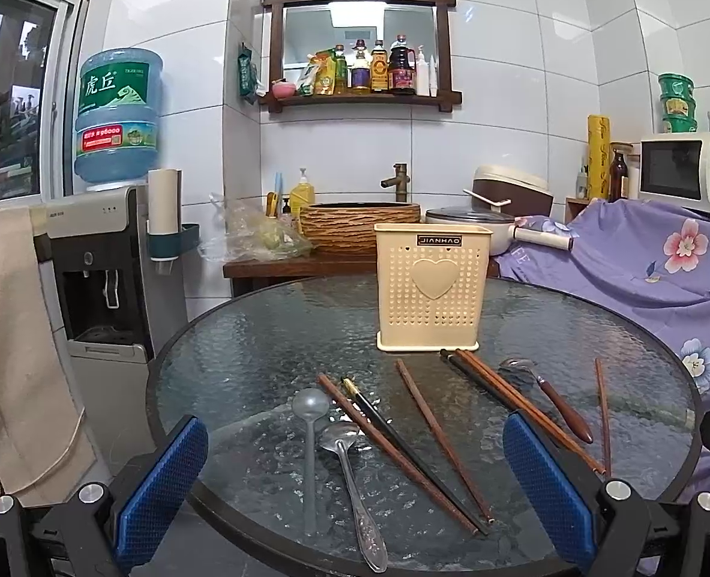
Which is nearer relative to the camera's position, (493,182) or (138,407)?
(138,407)

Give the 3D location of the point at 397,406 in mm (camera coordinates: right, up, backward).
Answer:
(41, -116, -347)

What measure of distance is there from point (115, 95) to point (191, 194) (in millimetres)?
400

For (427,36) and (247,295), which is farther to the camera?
(427,36)

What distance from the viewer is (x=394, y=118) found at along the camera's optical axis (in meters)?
1.337

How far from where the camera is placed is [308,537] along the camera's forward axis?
0.197 metres

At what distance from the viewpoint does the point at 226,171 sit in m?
1.039

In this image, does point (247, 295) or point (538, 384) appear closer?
point (538, 384)

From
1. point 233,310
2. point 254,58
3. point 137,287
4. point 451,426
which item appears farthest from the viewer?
point 254,58

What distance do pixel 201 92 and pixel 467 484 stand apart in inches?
45.91

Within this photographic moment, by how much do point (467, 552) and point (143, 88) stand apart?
1143 millimetres

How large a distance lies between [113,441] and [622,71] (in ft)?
7.817

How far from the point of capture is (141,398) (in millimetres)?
889

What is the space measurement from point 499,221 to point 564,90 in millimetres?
892

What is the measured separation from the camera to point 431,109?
4.334ft

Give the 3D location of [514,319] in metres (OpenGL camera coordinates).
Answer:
(0.268, -0.049, -0.579)

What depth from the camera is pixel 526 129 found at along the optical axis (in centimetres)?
132.3

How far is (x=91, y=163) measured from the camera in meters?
0.767

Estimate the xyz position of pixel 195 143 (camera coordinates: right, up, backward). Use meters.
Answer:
(-0.482, 0.447, -0.987)

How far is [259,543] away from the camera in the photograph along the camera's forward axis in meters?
0.186

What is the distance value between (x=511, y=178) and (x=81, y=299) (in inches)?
56.49

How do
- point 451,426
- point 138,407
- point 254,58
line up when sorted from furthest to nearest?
point 254,58 > point 138,407 > point 451,426

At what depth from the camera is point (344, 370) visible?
0.423 m
